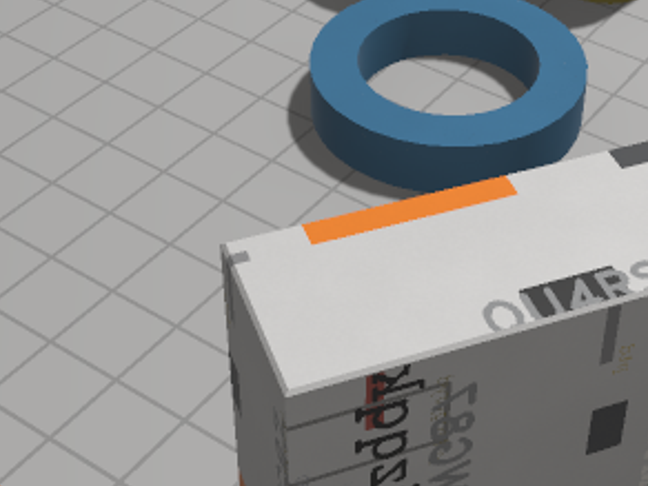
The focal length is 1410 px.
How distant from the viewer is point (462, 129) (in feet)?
1.788

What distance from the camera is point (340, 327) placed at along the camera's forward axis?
241mm

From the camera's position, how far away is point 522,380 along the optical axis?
0.818 feet

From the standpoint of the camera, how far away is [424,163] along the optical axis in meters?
0.545

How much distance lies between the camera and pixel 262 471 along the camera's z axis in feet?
0.885

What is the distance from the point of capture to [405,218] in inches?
10.27

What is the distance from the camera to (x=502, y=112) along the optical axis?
55.3 cm
